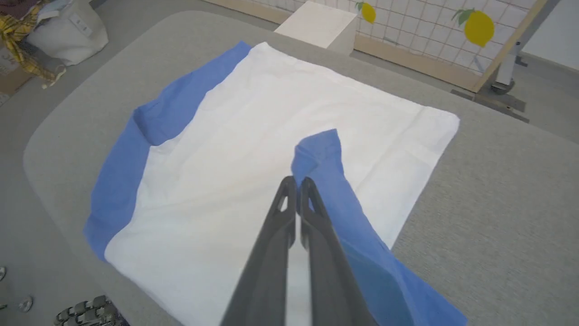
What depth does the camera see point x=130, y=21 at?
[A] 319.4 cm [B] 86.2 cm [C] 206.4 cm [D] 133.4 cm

D

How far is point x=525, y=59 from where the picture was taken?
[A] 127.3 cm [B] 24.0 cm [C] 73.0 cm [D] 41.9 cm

C

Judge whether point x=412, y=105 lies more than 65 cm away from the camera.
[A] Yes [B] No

B

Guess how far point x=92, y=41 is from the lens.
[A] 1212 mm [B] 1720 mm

A

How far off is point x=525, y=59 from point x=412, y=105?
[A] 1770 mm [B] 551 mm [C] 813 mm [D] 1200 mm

C

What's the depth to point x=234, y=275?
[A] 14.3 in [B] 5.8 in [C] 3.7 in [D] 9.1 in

D

